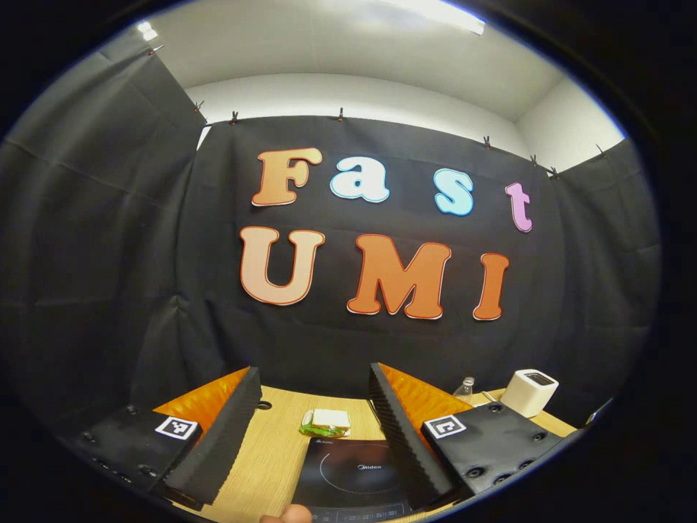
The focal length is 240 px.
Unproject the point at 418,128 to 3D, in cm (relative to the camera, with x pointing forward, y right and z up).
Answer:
(99.3, 39.9, 77.4)

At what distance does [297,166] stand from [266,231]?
0.363m

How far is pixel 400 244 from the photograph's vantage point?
86.9 centimetres

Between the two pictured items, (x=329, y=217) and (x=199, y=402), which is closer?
(x=199, y=402)

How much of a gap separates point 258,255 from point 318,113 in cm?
97.4

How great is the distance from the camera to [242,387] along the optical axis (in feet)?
0.346

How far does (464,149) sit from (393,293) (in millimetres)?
916

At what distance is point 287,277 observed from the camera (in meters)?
0.850

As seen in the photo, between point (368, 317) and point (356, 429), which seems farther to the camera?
point (368, 317)

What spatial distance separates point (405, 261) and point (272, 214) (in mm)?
565

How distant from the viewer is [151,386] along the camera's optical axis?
49.7 cm

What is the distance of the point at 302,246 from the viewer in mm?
864

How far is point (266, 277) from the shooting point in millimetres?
849

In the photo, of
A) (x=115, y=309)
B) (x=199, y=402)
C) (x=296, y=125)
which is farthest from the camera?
(x=296, y=125)

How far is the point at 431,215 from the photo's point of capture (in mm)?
895

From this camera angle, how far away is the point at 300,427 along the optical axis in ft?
1.614

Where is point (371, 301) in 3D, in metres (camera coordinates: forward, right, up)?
(0.833, 0.086, -0.165)

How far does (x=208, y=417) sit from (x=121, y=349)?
760mm

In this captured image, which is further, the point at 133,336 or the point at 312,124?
the point at 312,124

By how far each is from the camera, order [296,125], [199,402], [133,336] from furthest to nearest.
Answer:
[296,125]
[133,336]
[199,402]

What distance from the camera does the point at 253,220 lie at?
88.9 centimetres

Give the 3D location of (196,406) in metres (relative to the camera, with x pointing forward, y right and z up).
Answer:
(0.074, -0.071, -0.083)

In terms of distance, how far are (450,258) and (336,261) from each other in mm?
452
